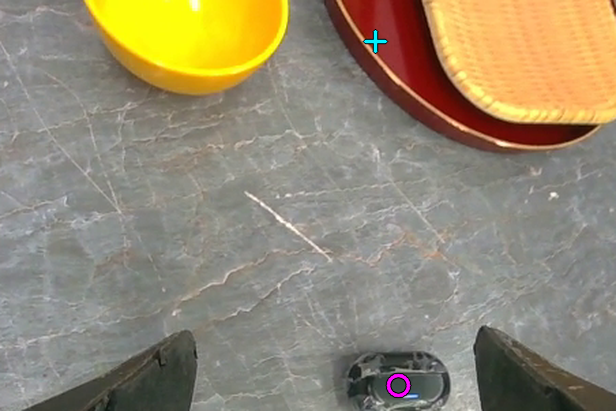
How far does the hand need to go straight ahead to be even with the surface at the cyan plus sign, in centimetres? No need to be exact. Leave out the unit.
31
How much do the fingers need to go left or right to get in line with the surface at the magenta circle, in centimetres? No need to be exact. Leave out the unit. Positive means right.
3
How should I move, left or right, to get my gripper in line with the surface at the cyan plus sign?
right
